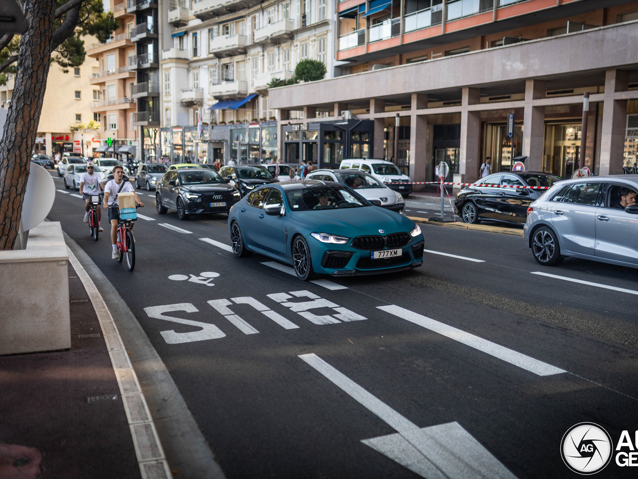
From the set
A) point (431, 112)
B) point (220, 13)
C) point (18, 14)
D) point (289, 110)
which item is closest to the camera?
point (18, 14)

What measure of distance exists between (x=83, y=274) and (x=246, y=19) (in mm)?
47394

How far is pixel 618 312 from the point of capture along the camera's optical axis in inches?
286

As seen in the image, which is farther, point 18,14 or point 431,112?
point 431,112

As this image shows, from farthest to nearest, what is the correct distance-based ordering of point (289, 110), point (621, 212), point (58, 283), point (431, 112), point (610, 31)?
point (289, 110) > point (431, 112) > point (610, 31) > point (621, 212) > point (58, 283)

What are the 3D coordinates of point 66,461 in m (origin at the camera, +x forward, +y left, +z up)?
(3.73, 1.47, -1.29)

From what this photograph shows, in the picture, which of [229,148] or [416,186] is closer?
[416,186]

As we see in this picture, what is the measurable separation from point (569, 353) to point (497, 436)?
2.04 m

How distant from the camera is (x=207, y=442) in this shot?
13.7ft

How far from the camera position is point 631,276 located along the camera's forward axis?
374 inches

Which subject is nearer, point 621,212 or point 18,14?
point 18,14

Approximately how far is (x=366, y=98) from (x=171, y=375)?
3213 cm

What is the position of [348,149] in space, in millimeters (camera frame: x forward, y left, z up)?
(35817, -1644, 5072)

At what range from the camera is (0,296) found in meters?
5.62

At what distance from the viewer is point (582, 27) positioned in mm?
24799

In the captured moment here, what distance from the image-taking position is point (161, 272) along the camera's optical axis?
10566 mm

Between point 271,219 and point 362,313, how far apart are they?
3498 mm

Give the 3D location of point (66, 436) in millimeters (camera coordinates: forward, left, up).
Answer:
(4055, 1600, -1246)

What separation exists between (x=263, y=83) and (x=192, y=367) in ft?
150

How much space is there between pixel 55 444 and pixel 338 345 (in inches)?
115

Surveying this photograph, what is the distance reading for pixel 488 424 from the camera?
14.1 ft

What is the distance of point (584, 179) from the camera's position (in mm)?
10231

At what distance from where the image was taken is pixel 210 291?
8.86 metres
